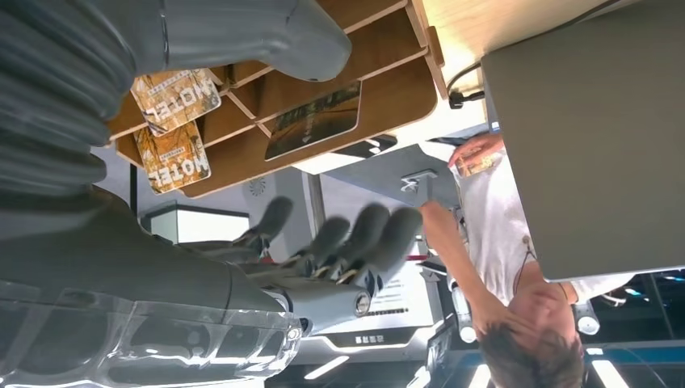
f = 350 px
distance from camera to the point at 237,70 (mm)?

Close to 179mm.

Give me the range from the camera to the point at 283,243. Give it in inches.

Looks like 54.3in.

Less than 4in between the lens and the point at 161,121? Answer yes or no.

No

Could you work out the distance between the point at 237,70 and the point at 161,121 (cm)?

About 5.4cm, straight-line.

